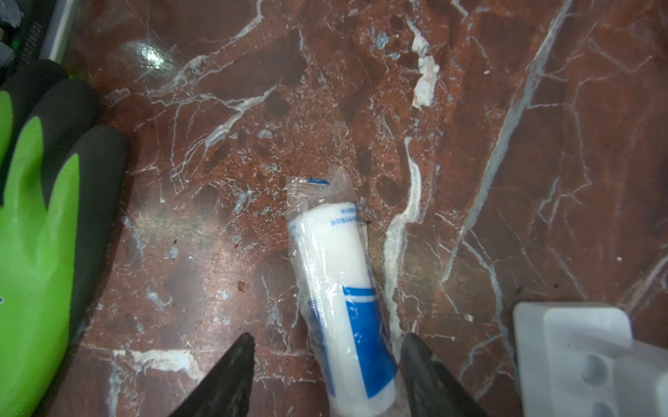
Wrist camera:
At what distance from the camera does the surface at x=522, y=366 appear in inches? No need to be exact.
approximately 5 inches
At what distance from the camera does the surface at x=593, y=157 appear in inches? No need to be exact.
approximately 5 inches
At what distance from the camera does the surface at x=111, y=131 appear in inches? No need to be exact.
approximately 5 inches
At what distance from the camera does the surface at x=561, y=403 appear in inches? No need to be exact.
approximately 4 inches
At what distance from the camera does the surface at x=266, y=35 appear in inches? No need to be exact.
approximately 6 inches
